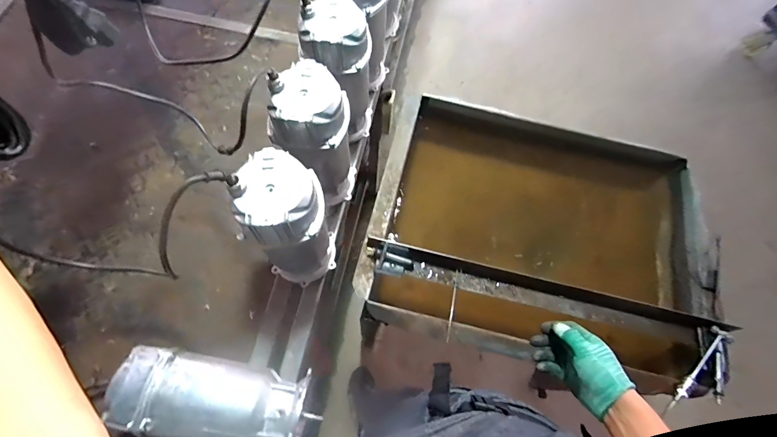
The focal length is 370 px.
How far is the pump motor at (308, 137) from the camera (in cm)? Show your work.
Endpoints: (313, 60), (328, 205)
Physical size ≈ 28.0 cm
Size in pixels = √((328 − 313)² + (205 − 60)²) = 146 px
Distance from the camera = focal length × physical size / size in pixels = 370 × 28.0 / 146 = 71.0 cm
